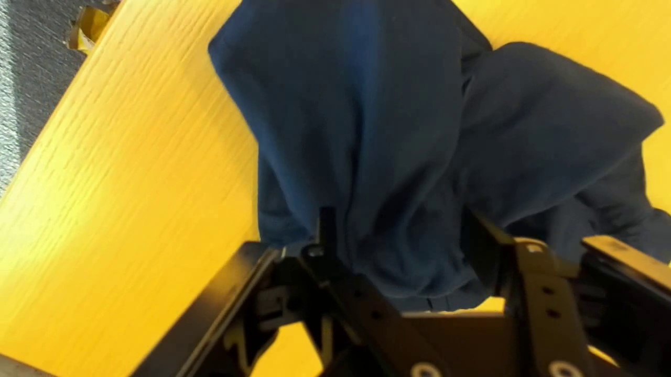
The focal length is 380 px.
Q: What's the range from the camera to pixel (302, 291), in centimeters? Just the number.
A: 11.6
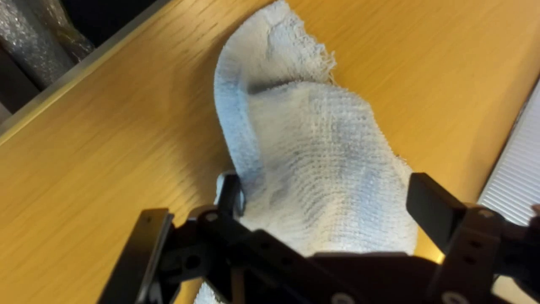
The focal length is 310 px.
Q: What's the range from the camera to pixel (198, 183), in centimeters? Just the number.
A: 19.8
